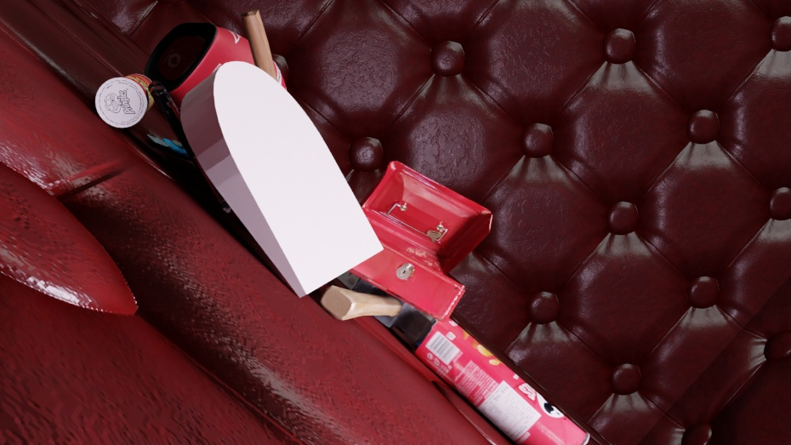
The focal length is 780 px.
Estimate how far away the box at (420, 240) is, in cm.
99.8
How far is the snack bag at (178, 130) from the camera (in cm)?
87.1
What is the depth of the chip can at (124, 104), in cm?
91.1
